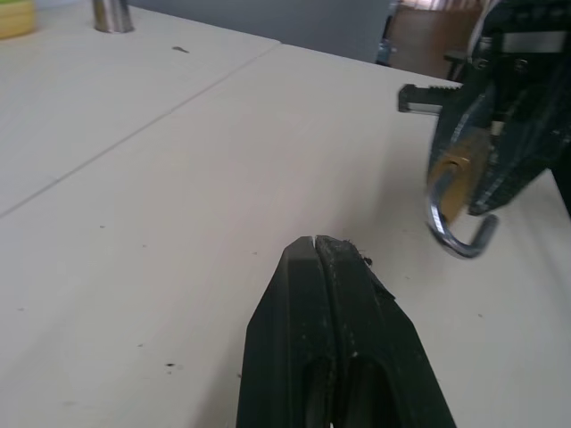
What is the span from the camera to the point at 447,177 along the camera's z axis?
10.3 centimetres

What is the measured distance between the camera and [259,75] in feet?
1.47

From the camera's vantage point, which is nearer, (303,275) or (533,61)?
(303,275)

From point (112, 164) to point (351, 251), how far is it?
0.25m

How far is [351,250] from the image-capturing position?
0.08 meters

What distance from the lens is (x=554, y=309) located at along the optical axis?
211 millimetres

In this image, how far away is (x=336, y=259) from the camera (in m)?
0.08

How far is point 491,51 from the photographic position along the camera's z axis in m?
0.13

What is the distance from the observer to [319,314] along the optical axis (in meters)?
0.06

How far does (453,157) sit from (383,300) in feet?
0.20

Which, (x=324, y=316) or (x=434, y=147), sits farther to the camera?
(x=434, y=147)

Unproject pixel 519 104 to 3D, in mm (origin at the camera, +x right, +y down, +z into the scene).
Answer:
(79, -37, 118)

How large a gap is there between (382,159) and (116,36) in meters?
0.45

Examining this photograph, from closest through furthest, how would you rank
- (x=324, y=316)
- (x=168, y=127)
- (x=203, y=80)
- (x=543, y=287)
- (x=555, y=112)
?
1. (x=324, y=316)
2. (x=555, y=112)
3. (x=543, y=287)
4. (x=168, y=127)
5. (x=203, y=80)

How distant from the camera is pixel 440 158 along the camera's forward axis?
108 mm

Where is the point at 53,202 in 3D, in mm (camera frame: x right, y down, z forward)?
(-156, -8, 233)

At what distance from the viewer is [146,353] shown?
0.17 m

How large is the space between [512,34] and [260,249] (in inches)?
6.39

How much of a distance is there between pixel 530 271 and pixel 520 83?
160 millimetres

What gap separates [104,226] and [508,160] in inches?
8.59

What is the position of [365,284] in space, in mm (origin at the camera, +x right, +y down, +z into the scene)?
(16, 14, 70)

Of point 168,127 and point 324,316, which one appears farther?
point 168,127

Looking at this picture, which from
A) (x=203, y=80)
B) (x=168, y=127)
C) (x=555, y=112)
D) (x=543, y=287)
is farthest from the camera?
(x=203, y=80)
